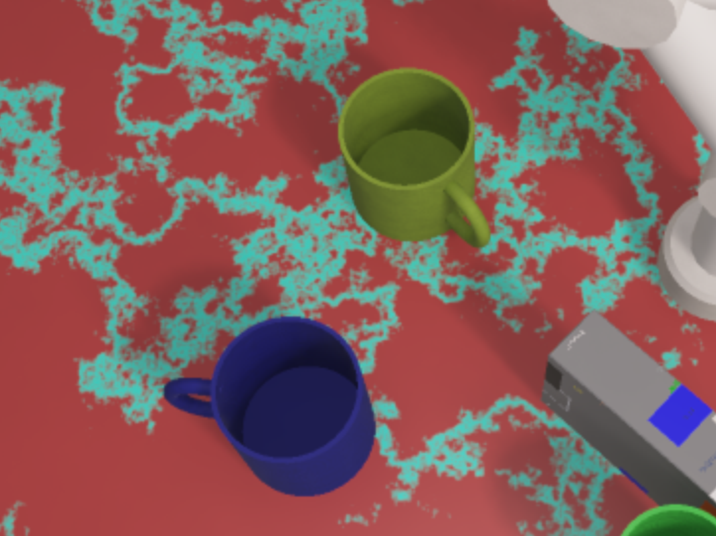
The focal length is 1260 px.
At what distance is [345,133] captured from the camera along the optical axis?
0.790 metres

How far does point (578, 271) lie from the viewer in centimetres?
81.3

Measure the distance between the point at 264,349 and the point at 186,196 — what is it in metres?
0.154

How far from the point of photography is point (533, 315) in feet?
2.639

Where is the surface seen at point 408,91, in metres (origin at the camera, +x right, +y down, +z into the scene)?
(0.033, -0.113, 0.812)

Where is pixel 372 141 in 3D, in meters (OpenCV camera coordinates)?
(0.010, -0.085, 0.852)

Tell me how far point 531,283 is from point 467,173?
86mm

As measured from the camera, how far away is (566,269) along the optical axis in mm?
814

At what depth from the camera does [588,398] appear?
2.293ft

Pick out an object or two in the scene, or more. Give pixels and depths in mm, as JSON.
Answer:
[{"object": "box", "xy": [683, 451], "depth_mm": 668}]

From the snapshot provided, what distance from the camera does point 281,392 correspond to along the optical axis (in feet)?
2.613

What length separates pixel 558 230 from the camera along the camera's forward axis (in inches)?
32.48

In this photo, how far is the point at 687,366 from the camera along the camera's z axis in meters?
0.782
